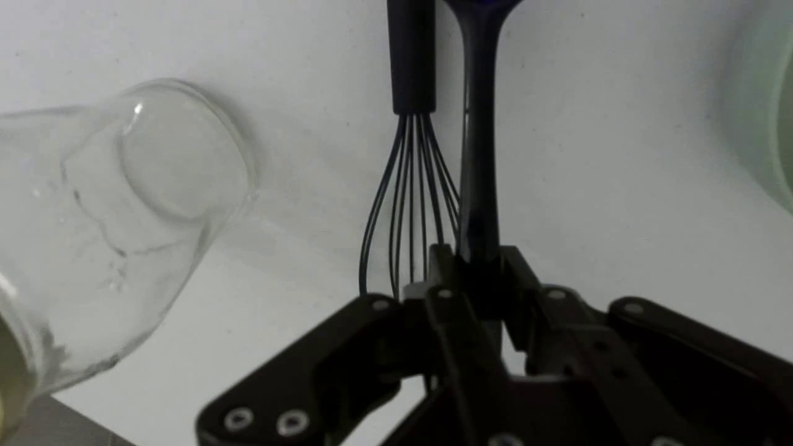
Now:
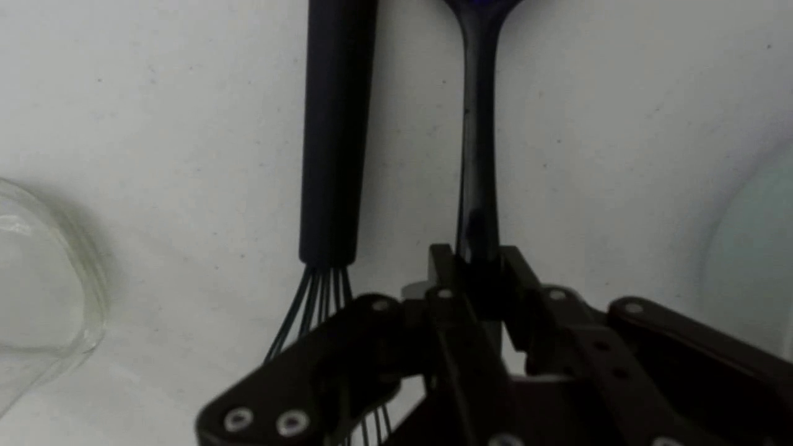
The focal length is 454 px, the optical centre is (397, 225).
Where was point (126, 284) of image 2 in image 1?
[267, 155]
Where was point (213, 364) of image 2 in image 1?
[335, 213]
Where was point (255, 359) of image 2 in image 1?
[366, 206]
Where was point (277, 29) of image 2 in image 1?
out of view
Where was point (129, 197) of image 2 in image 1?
[262, 85]
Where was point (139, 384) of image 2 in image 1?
[284, 234]
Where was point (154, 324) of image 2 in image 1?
[290, 185]
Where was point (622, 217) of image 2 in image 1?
[656, 51]
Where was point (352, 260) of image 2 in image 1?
[433, 109]
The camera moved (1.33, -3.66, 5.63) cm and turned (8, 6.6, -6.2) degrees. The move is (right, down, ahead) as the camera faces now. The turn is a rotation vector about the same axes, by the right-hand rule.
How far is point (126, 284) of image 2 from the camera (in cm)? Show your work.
In image 1: (267, 155)
Lens distortion: small
Without the rotation = (267, 155) rotated by (-8, -6.6, 6.2) degrees = (216, 201)
Parallax in x = 216 − 126 = 90 px
Pixels from centre = 216 − 397 = -181 px
Depth = (focal length × move right − pixels from centre × move ahead) ÷ parallax = (454 × 1.33 − (-181) × 5.63) ÷ 90 = (603.82 − (-1019.03)) ÷ 90 = 1622.85 ÷ 90 = 18.0 cm
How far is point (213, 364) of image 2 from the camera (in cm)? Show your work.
In image 1: (335, 213)
Lens distortion: small
Without the rotation = (335, 213) rotated by (-8, -6.6, 6.2) degrees = (278, 267)
Parallax in y = 267 − 364 = -97 px
Pixels from centre = 267 − 225 = 42 px
Depth = (focal length × move down − pixels from centre × move ahead) ÷ parallax = (454 × (-3.66) − 42 × 5.63) ÷ (-97) = (-1661.64 − 236.46) ÷ (-97) = -1898.1 ÷ (-97) = 19.6 cm
